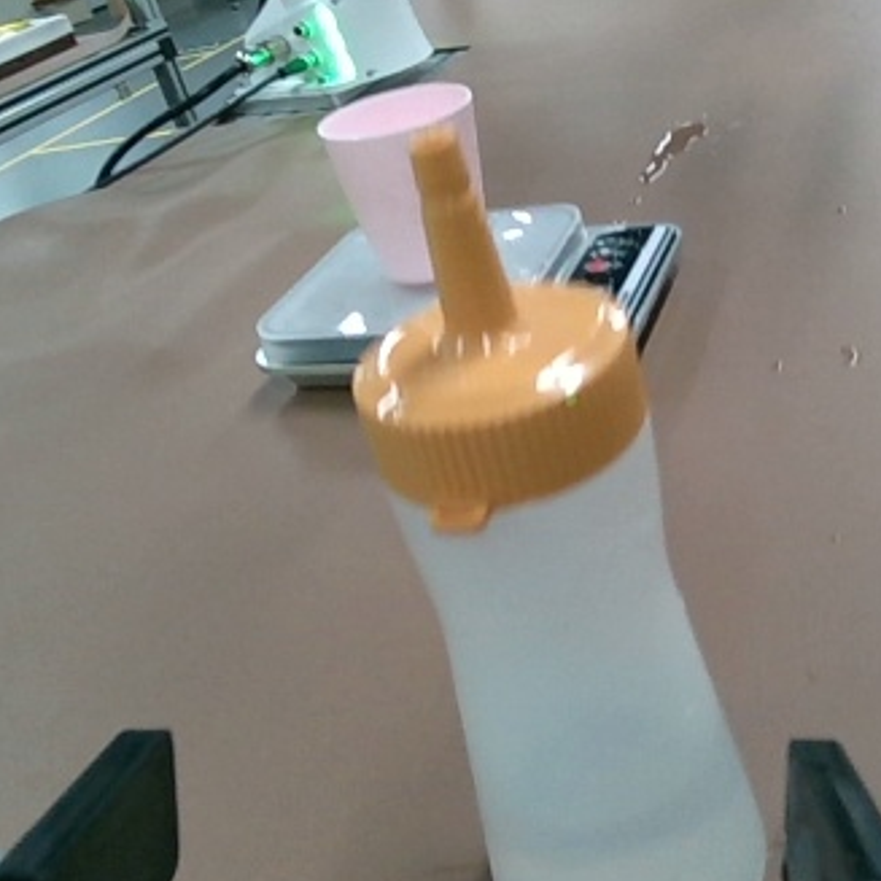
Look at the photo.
Between the bottle and the pink cup, the object the gripper's fingertips would have to travel farther to reach is the pink cup.
depth from camera, the small kitchen scale located at (346, 305) vs the bottle: farther
If the small kitchen scale located at (346, 305) were picked up and set down at the bottle, it would have traveled across the image to the right.
